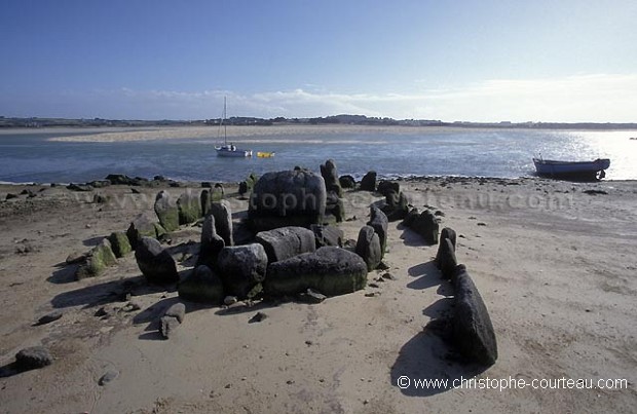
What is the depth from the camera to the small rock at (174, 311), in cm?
634.4
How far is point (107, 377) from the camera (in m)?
5.10
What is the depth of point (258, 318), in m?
6.36
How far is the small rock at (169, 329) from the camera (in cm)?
604.7
